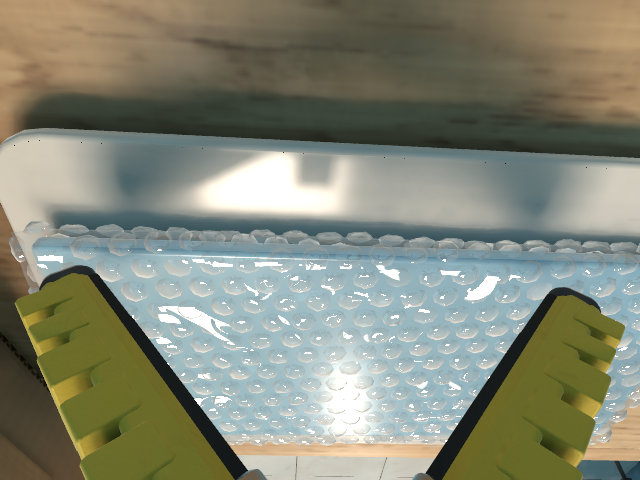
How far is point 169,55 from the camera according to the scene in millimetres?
127

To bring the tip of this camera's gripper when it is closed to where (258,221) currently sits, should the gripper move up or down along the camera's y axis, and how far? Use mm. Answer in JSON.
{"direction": "up", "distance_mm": 24}

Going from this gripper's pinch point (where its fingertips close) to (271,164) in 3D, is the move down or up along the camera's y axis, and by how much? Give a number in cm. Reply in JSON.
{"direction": "up", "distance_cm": 4.0}

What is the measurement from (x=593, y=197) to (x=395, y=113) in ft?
0.225

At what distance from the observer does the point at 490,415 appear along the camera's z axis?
0.271 feet

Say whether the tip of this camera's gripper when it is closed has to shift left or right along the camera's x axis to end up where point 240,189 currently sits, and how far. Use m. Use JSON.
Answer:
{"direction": "left", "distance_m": 0.026}

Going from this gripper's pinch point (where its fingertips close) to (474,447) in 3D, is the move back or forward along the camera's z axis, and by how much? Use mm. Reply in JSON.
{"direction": "back", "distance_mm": 44}

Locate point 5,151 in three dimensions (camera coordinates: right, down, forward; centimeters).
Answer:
(-9.1, -2.6, 12.5)

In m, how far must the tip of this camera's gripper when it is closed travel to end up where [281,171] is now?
0.042

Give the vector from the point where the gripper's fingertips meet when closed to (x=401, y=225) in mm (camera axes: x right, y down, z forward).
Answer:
(25, -23, 22)

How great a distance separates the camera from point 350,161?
0.129 metres

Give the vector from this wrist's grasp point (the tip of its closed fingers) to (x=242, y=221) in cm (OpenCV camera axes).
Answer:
(-2.7, -2.4, 2.0)

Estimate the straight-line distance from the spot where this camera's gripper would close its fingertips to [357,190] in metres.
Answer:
0.037

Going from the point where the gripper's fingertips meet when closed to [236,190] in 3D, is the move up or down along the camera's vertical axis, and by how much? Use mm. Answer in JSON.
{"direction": "up", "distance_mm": 33}

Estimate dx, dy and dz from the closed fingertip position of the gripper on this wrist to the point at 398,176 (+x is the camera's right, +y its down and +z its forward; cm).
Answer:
(2.2, -3.7, 1.1)

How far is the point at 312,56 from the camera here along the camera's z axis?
0.128 meters

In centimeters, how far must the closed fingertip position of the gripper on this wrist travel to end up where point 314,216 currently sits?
3.2

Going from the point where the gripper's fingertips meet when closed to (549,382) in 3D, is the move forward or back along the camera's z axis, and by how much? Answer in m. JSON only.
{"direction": "back", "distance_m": 0.032}

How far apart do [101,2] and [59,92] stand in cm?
3.2

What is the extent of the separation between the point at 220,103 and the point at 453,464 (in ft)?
0.379
